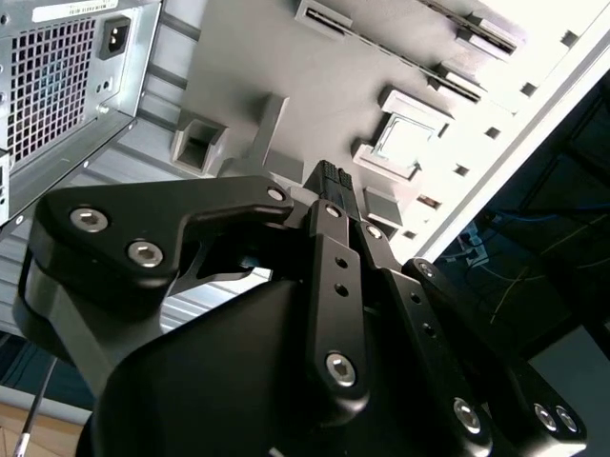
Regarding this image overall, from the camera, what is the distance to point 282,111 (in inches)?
11.90

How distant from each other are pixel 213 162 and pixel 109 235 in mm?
244

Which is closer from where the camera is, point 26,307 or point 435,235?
point 26,307

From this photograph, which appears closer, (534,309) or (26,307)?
(26,307)

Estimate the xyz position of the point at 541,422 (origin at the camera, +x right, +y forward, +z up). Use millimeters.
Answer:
(53, 83, -44)

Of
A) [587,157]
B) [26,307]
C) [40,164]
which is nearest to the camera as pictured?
[26,307]

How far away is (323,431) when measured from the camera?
0.206 feet

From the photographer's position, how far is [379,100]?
0.295 metres

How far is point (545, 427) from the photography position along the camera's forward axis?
0.082 meters

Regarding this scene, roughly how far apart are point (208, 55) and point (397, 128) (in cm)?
15.6

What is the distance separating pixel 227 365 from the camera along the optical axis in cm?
6.5

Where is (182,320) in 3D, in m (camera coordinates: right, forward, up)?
(-0.149, 0.462, -0.115)

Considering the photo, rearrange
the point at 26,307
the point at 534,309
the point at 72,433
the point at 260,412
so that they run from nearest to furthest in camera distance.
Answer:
the point at 260,412 < the point at 26,307 < the point at 72,433 < the point at 534,309

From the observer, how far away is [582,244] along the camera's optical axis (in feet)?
4.454

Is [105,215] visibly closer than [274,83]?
Yes

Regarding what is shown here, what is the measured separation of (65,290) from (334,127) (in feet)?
0.874

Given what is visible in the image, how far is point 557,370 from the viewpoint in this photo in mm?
1633

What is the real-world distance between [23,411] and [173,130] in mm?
948

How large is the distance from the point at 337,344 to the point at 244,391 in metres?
0.020

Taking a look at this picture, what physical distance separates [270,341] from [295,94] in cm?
25.7

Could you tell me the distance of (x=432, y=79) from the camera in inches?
11.11

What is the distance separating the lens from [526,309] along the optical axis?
1561 mm

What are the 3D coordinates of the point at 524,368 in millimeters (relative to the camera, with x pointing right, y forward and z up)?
(58, 98, -38)
